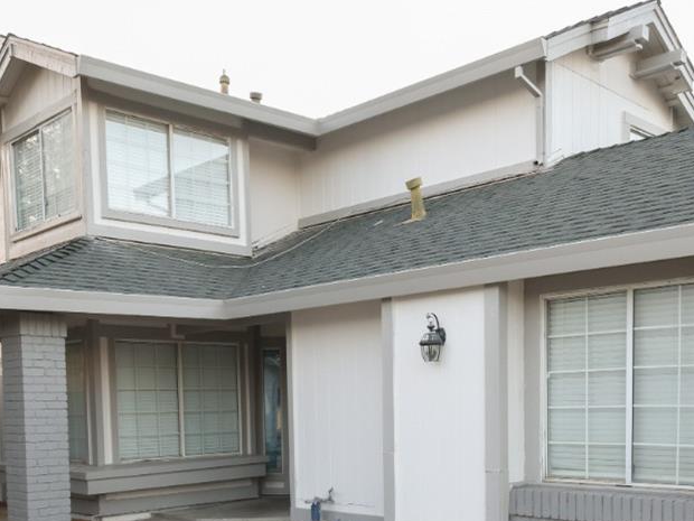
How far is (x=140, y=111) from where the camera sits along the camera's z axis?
9815 mm

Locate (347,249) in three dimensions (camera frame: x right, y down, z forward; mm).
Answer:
(9, -117, 8801)

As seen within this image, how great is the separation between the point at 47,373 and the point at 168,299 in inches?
57.8

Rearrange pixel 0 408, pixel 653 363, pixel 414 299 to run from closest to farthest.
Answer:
1. pixel 653 363
2. pixel 414 299
3. pixel 0 408

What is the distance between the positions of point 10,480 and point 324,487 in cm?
328

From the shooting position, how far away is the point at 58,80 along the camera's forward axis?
9.89m

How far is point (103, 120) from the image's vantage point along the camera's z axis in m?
9.50

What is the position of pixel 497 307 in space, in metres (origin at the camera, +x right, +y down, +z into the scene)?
(1.30, 0.42, 6.20)

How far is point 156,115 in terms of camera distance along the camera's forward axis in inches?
391

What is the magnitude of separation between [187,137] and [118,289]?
325 cm

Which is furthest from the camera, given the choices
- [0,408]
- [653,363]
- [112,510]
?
[0,408]

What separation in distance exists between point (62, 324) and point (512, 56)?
20.3 ft

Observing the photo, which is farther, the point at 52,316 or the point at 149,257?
the point at 149,257

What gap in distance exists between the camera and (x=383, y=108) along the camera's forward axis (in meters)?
10.4

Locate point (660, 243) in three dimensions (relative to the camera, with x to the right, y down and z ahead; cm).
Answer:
(230, -11, 526)

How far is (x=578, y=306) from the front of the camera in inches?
240

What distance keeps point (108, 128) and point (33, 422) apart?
416 cm

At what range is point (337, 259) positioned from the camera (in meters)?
8.45

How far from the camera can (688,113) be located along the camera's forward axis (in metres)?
11.9

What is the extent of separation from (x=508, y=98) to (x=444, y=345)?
4369 millimetres

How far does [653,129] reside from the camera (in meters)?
11.2

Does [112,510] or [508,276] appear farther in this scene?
[112,510]

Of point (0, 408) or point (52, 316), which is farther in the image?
point (0, 408)
